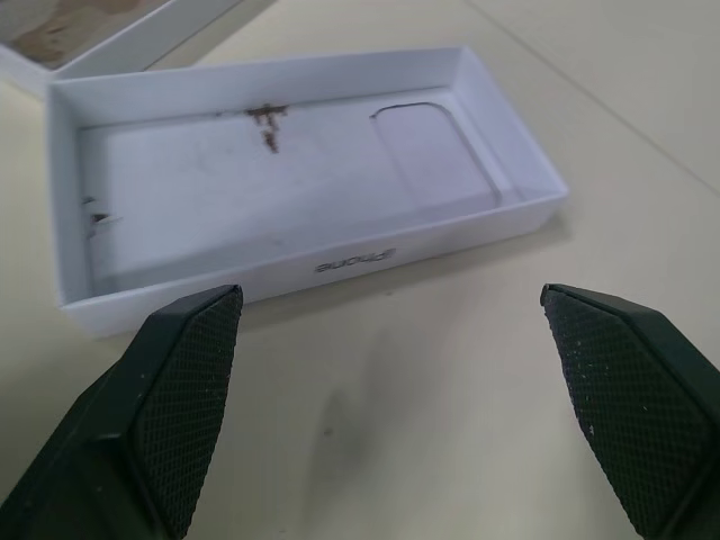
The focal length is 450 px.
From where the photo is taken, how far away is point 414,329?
6.79 inches

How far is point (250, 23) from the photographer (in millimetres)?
253

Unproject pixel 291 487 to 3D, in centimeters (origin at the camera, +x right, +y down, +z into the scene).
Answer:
(-1.9, 6.7, 13.5)

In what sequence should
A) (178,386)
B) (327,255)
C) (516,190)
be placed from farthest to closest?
1. (516,190)
2. (327,255)
3. (178,386)

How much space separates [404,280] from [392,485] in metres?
0.08

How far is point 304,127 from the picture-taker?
21.9 cm

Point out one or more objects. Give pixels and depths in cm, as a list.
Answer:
- white box [305,180]: 20.2 cm

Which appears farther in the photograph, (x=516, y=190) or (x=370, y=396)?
(x=516, y=190)

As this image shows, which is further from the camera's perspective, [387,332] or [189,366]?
[387,332]

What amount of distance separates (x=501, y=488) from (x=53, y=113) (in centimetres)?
20.7

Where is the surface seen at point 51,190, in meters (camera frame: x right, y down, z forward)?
(-0.099, -0.026, 0.144)

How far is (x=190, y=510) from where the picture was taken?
0.07 meters

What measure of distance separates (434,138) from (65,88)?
0.17m

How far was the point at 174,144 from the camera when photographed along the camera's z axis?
7.67 inches

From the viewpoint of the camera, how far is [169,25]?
216 millimetres

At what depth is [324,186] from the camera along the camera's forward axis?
0.664ft

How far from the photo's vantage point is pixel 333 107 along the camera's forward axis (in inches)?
9.02

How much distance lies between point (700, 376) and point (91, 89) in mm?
206
